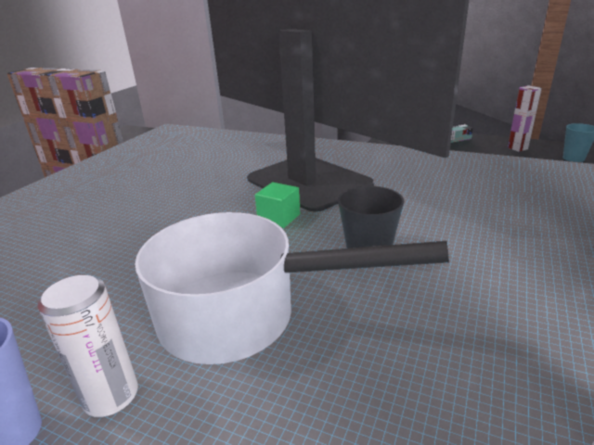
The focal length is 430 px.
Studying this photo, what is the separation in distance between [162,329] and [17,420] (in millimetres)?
144

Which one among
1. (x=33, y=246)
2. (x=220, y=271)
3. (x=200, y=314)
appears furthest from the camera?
(x=33, y=246)

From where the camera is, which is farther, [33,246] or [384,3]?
[33,246]

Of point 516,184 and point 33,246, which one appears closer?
point 33,246

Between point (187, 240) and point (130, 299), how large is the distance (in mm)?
109

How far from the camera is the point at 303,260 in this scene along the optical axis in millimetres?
460

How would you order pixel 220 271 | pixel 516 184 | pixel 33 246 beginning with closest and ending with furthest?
pixel 220 271 < pixel 33 246 < pixel 516 184

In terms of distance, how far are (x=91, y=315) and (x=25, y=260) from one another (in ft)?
1.282

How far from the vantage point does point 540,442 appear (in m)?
0.371

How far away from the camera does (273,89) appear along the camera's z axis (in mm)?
840

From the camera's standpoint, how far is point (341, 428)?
0.392 meters

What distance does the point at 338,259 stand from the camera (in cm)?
44.9

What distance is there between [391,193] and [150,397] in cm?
40.1

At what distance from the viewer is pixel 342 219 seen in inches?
23.51

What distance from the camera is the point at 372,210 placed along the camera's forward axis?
0.646 metres

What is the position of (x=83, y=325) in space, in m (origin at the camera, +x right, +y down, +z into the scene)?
(-0.176, 0.086, 0.360)

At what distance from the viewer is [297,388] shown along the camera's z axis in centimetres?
43.2

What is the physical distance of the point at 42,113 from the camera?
162.3cm

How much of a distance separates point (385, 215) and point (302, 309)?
0.161 metres

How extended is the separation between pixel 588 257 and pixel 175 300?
551 mm

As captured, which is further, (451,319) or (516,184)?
(516,184)

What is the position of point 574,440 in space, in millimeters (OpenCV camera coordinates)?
(238, 187, 371)

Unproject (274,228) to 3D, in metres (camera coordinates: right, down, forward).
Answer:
(-0.028, 0.007, 0.533)
